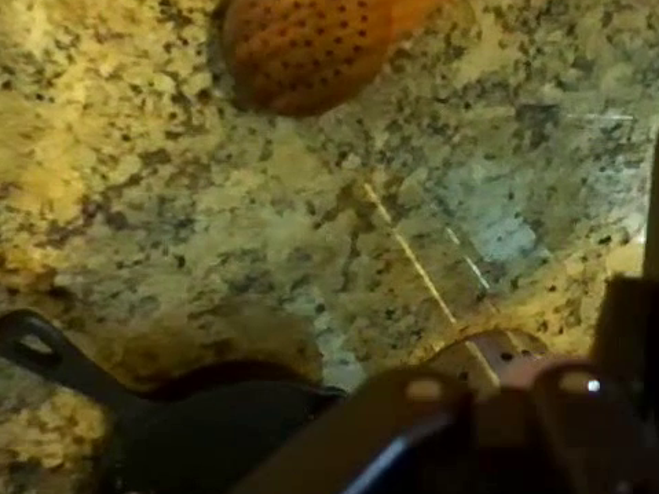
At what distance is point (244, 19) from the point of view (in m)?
0.45

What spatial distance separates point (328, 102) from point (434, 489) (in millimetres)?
385

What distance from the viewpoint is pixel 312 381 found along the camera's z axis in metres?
0.62

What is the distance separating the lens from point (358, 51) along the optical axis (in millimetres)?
476

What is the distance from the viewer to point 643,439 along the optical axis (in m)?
0.10

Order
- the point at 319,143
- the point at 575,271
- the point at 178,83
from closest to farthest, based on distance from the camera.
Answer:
the point at 178,83 → the point at 319,143 → the point at 575,271

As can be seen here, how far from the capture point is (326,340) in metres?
0.61

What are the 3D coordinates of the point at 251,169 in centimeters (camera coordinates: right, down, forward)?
(-3.7, -3.8, 51.6)

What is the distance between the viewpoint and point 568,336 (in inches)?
27.12

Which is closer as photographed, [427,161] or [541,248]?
[427,161]

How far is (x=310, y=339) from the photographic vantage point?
603 millimetres

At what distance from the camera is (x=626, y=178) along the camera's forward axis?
0.61 m

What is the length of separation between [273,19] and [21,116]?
115mm

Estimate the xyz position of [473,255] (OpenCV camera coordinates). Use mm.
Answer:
(88, 5, 607)

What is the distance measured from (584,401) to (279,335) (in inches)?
18.80

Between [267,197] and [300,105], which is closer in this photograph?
[300,105]

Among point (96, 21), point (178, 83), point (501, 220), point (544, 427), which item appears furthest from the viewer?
point (501, 220)

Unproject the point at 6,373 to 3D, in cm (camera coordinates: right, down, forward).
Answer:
(-16.1, 6.5, 54.3)

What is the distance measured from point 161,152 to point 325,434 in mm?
390

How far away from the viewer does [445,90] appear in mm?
526

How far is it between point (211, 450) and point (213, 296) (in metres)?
0.10

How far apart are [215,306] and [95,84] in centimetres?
15.0

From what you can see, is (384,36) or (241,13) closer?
(241,13)
